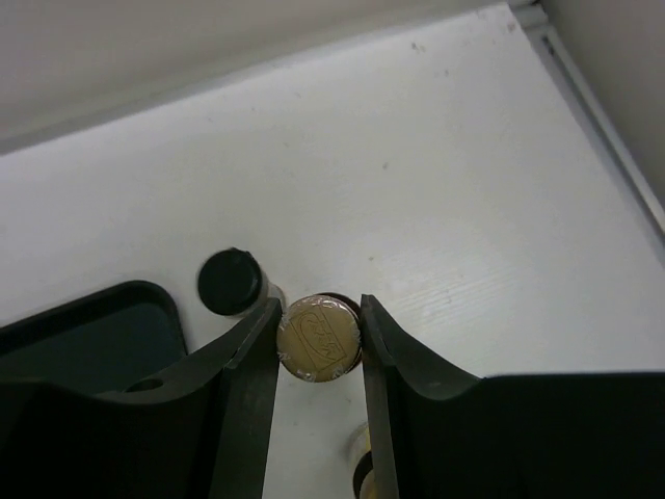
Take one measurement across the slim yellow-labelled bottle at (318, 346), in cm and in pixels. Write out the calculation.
True size ≈ 2.7 cm
Edge pixels: (318, 293), (318, 382)
Apparent size = 382 − 293 = 89 px
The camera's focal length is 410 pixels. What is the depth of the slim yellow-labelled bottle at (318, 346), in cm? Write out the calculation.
Distance from the camera = focal length × true size / apparent size = 410 × 2.7 / 89 = 12.4 cm
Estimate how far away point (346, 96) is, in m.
0.404
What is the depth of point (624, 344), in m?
0.324
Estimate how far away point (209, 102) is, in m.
0.410
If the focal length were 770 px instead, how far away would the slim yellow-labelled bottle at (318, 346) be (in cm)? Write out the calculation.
Distance from the camera = focal length × true size / apparent size = 770 × 2.7 / 89 = 23.4 cm
